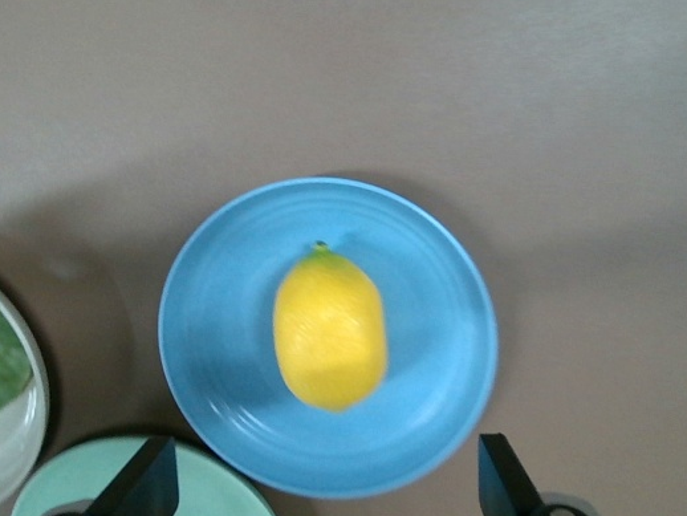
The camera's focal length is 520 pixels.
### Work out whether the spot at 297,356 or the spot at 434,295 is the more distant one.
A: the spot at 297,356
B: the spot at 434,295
B: the spot at 434,295

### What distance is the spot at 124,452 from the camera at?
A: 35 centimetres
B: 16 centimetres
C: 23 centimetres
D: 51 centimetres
A: 35 centimetres

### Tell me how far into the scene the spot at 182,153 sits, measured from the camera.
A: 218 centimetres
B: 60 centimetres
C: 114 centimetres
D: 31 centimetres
D: 31 centimetres

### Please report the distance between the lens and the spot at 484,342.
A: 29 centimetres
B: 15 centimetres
A: 29 centimetres

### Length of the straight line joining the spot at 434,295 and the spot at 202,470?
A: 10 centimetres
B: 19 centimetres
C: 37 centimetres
B: 19 centimetres

